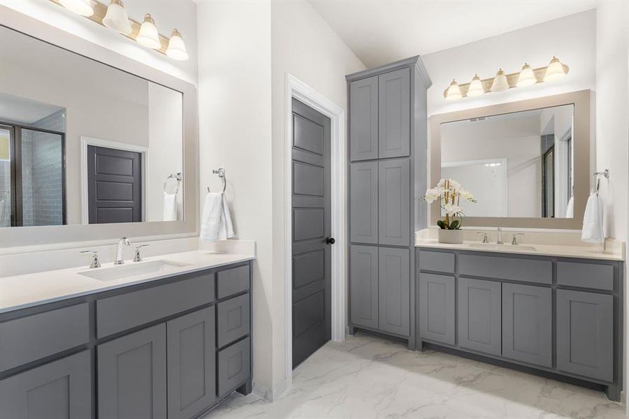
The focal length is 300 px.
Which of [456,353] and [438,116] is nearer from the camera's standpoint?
[456,353]

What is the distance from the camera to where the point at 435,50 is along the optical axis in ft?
10.2

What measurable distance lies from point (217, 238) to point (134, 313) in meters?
0.73

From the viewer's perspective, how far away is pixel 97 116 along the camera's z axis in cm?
175

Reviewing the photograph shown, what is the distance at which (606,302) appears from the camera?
193cm

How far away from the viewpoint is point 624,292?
1.87 m

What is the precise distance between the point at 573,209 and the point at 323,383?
2.43 m

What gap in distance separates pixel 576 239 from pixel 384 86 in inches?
80.5

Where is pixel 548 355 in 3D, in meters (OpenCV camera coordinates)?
(1.63, 1.02, 2.11)

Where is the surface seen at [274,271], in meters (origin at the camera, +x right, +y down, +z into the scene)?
(-0.26, 0.40, 1.98)

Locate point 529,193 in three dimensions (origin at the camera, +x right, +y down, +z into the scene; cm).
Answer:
(192, -14, 270)

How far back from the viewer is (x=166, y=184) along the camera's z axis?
211cm

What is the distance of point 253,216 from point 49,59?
1.35m

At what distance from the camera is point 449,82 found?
3055mm

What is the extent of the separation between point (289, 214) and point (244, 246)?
37cm

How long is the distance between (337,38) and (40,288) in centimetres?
280

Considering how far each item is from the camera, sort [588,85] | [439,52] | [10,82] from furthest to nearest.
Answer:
[439,52] → [588,85] → [10,82]

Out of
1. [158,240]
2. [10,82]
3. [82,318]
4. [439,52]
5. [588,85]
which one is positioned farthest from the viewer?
[439,52]

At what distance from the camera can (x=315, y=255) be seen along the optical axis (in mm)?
2588

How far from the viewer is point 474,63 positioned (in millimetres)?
2945

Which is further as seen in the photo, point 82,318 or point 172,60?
point 172,60

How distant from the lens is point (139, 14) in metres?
1.96

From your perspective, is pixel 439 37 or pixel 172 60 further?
pixel 439 37
